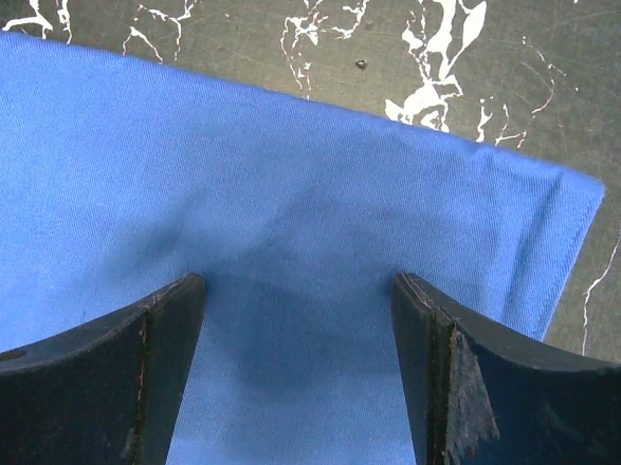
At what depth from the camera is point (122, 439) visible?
8.5 centimetres

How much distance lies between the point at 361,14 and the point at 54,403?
0.144 metres

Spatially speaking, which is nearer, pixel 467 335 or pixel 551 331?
pixel 467 335

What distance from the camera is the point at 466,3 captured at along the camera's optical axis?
0.146 metres

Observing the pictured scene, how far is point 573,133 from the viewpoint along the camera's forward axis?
15.2cm

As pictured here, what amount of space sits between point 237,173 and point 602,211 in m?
0.138

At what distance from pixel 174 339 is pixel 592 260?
0.154 meters

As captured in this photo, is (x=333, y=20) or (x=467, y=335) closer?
(x=467, y=335)

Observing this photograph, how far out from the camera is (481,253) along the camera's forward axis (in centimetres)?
15.3

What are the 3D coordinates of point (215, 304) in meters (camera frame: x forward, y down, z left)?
(0.155, 0.027, 0.035)

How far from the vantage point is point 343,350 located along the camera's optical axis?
0.156 m

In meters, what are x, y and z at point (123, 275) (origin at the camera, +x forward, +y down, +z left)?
(0.153, 0.016, 0.069)

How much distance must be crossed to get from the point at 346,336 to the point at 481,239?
6.2 centimetres

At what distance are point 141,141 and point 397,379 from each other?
0.128 metres

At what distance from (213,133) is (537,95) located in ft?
0.391

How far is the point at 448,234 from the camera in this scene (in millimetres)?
152

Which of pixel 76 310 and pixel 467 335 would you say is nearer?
pixel 467 335

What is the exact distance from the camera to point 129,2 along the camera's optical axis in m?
0.145

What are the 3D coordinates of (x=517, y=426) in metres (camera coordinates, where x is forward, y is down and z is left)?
(0.061, 0.029, -0.031)

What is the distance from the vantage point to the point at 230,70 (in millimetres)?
148

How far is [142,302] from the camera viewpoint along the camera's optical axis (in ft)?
0.357
